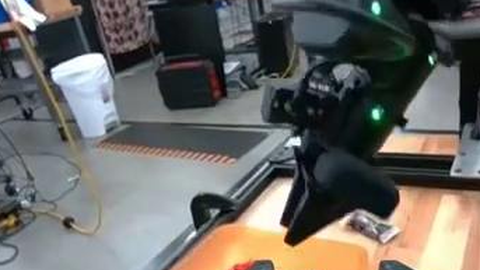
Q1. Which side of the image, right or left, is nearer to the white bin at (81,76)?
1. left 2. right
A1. 1

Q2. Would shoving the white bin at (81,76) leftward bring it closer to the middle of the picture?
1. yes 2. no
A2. 2

